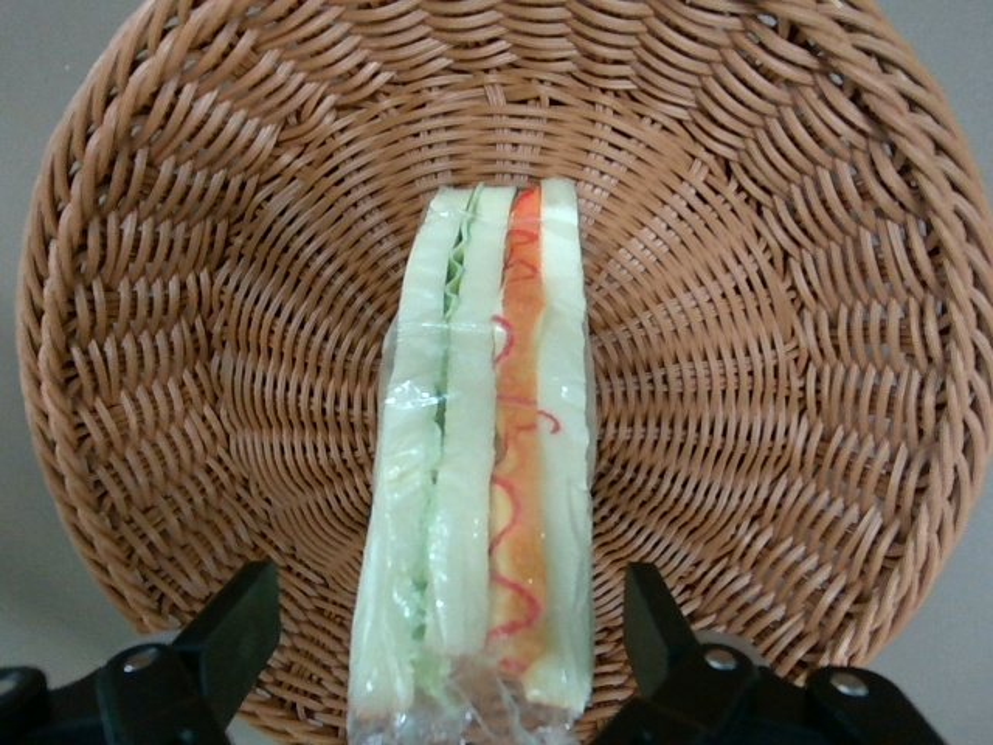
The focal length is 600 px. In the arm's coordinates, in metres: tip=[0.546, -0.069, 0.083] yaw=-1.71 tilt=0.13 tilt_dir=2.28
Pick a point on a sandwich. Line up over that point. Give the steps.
Sandwich: pixel (483, 467)
Where the gripper would land: (456, 573)
Offset right in the picture ≈ 0.010 m
Offset up in the picture ≈ 0.040 m
Picture right, in the arm's axes = (cos(yaw), sin(yaw)) = (cos(-1.71), sin(-1.71)) = (-0.139, -0.990)
Picture up, in the arm's axes = (-sin(yaw), cos(yaw)) = (0.990, -0.139)
Move = offset right * picture right + offset up * picture up = 0.010 * (-0.139, -0.990) + 0.040 * (0.990, -0.139) = (0.038, -0.015) m
Goal = tip + move = (0.546, -0.069) + (0.038, -0.015) = (0.584, -0.084) m
Distance to move = sqrt(0.038^2 + (-0.015)^2) = 0.041 m
Lined up before moving (within 0.02 m)? 0.041 >= 0.02, so no
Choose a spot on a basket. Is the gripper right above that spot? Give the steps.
Basket: pixel (745, 311)
Where the gripper would land: (456, 573)
Offset right in the picture ≈ 0.093 m
Offset up in the picture ≈ 0.060 m
Picture right, in the arm's axes = (cos(yaw), sin(yaw)) = (cos(-1.71), sin(-1.71)) = (-0.139, -0.990)
Picture up, in the arm's axes = (-sin(yaw), cos(yaw)) = (0.990, -0.139)
Move = offset right * picture right + offset up * picture up = 0.093 * (-0.139, -0.990) + 0.060 * (0.990, -0.139) = (0.046, -0.100) m
Goal = tip + move = (0.546, -0.069) + (0.046, -0.100) = (0.592, -0.169) m
Distance to move = sqrt(0.046^2 + (-0.100)^2) = 0.110 m
Lined up (within 0.02 m)? 0.110 >= 0.02, so no
